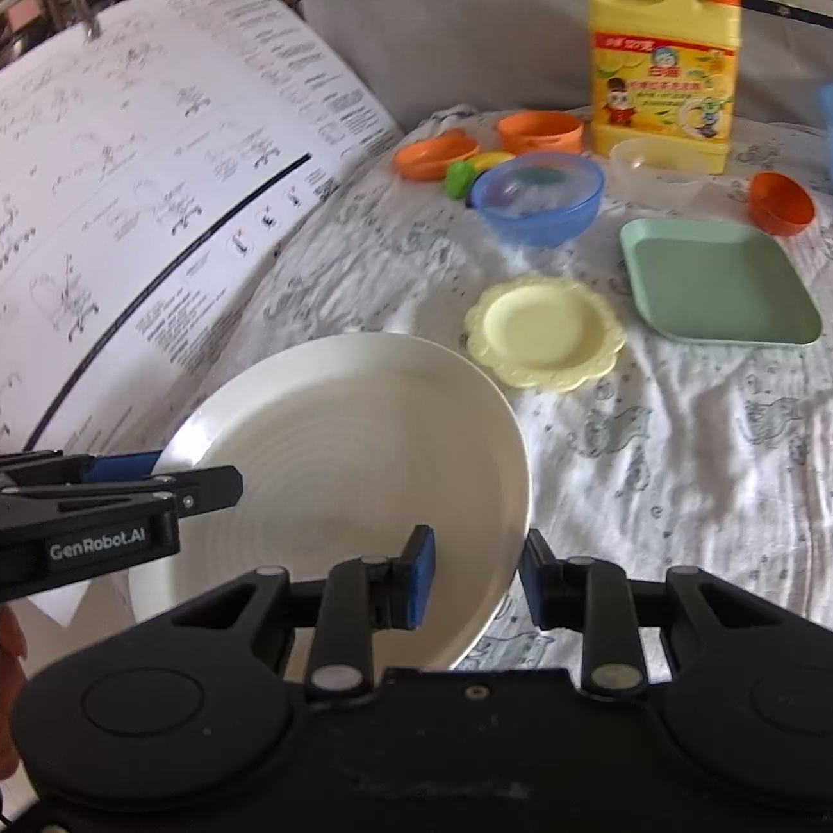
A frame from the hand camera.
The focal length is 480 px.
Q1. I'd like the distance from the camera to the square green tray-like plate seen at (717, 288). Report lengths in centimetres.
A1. 30.7

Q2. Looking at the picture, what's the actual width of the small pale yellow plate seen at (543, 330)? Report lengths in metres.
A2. 0.100

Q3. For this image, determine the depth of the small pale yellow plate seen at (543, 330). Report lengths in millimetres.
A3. 297

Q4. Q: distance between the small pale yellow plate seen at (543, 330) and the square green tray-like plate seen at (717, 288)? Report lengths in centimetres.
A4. 13.9

